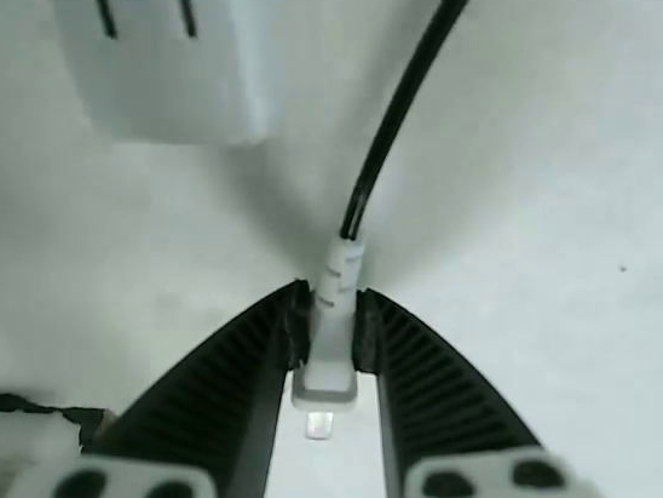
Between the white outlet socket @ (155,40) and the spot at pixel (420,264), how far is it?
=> approx. 70 millimetres
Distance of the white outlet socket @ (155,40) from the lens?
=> approx. 74 millimetres
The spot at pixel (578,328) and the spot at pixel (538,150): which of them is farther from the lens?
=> the spot at pixel (578,328)
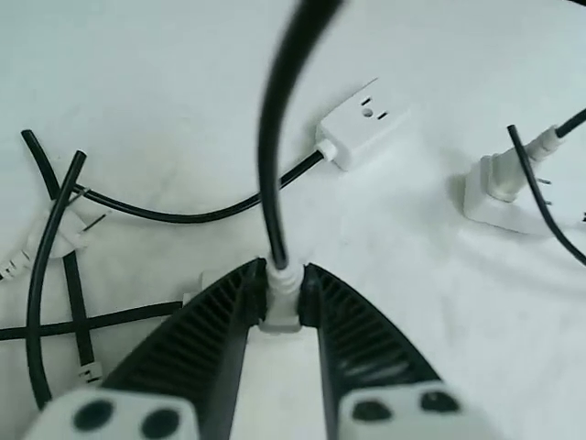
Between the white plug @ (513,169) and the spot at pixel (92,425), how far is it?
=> approx. 192 millimetres
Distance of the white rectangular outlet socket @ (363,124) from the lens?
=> approx. 221 millimetres
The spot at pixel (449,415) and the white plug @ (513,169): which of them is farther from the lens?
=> the white plug @ (513,169)
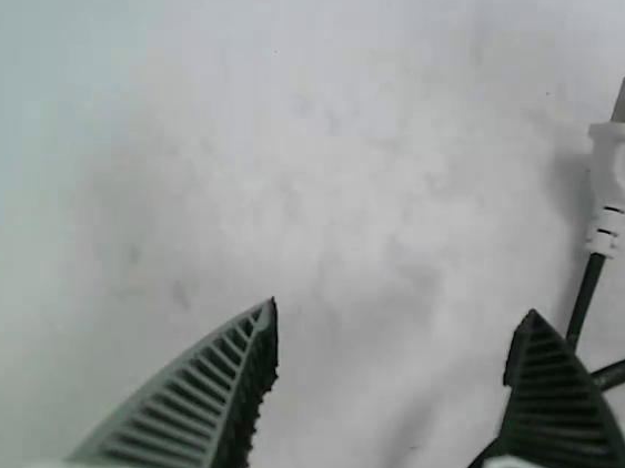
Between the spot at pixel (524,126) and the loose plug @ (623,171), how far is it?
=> approx. 33 millimetres
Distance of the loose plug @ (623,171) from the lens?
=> approx. 159 millimetres
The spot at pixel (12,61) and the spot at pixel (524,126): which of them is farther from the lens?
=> the spot at pixel (12,61)
